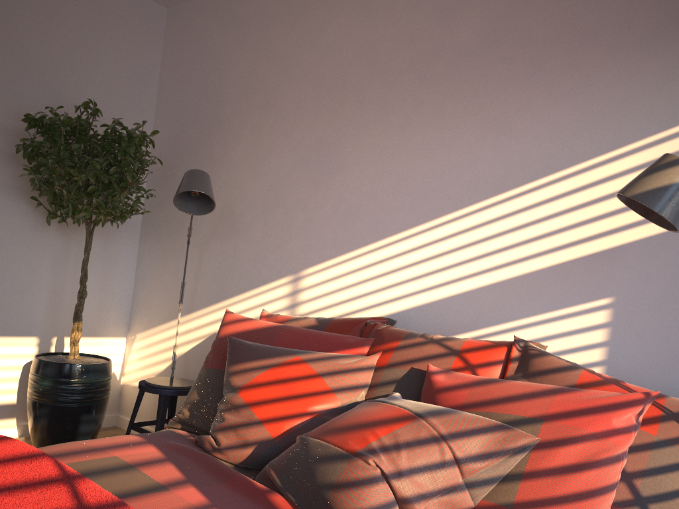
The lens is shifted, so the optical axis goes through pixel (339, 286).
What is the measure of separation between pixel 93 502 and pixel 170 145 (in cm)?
310

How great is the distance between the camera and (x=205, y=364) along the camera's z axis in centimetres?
250

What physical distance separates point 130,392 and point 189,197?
5.80ft

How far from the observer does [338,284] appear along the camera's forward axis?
296cm

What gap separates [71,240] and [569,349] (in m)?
3.00

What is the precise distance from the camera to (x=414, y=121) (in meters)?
2.75

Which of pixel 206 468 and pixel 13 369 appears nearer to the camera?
pixel 206 468

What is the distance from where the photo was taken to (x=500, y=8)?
2527 mm

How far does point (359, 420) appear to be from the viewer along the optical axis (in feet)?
5.53

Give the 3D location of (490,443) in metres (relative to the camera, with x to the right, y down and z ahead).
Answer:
(0.41, 0.42, 1.58)

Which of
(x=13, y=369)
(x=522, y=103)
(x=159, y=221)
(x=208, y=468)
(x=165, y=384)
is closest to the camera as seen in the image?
(x=208, y=468)

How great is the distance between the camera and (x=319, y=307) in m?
3.02

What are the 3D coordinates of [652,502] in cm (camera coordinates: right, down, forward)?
(86, 60, 162)

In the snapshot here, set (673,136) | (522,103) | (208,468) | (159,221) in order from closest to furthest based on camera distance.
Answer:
(208,468)
(673,136)
(522,103)
(159,221)

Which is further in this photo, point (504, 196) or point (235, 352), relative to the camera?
point (504, 196)

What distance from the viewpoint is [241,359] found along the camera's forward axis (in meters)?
2.23

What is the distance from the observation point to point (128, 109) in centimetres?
391

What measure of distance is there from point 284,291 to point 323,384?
1.14 m

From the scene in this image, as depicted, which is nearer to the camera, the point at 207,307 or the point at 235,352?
the point at 235,352

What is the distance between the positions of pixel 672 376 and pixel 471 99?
1.38 m

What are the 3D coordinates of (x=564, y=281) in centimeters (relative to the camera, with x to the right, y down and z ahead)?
(87, -2, 227)

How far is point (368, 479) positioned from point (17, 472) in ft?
2.74

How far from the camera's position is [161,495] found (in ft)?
5.04
